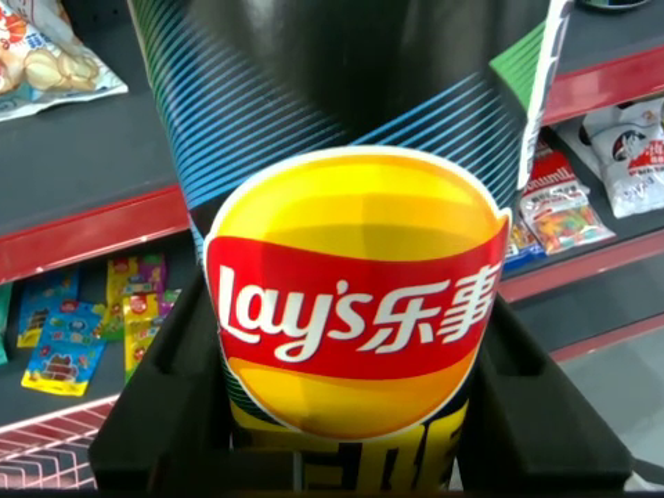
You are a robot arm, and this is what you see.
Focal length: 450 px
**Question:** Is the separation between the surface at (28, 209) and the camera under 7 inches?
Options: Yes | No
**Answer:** No

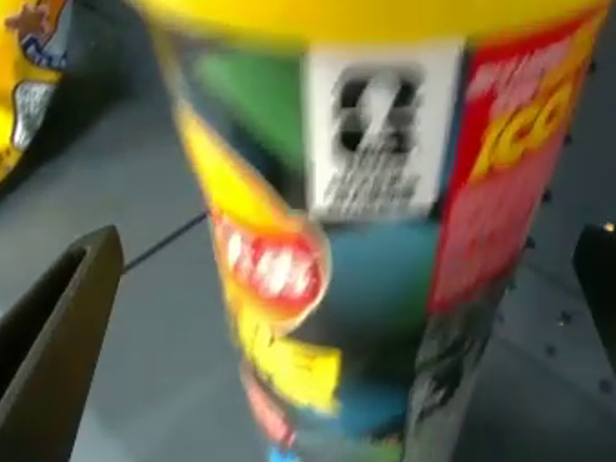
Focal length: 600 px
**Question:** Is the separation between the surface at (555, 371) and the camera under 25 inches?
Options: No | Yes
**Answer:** Yes

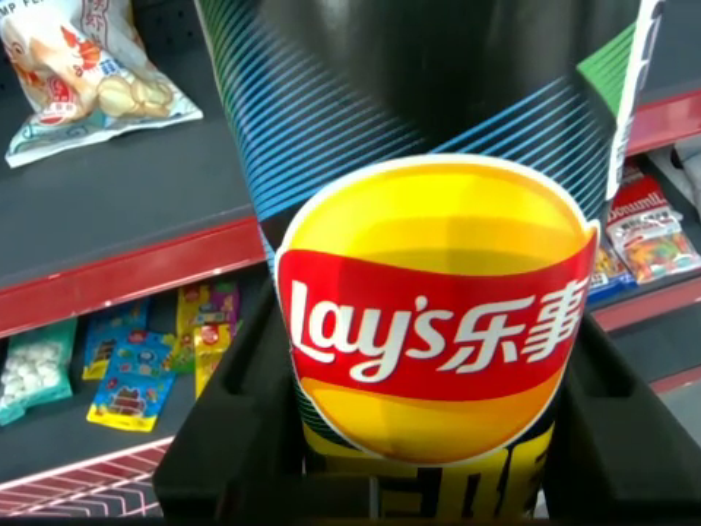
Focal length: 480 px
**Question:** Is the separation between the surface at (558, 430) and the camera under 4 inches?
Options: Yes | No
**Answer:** Yes

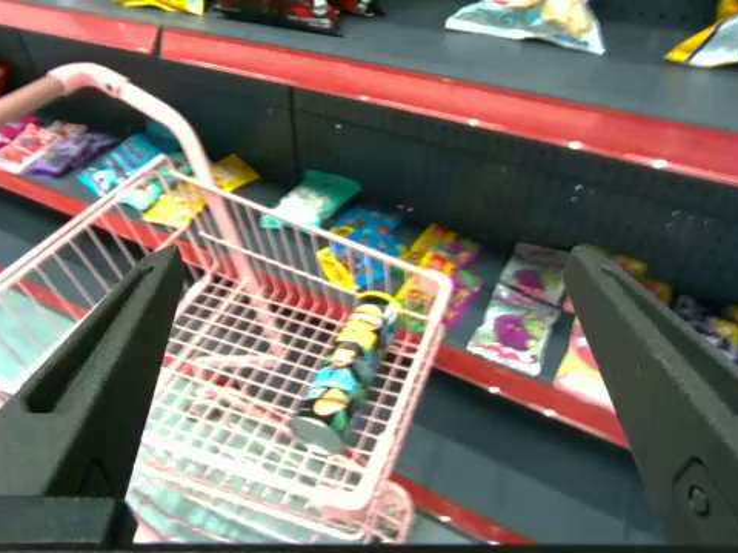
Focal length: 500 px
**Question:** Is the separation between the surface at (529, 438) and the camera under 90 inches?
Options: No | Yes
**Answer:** Yes

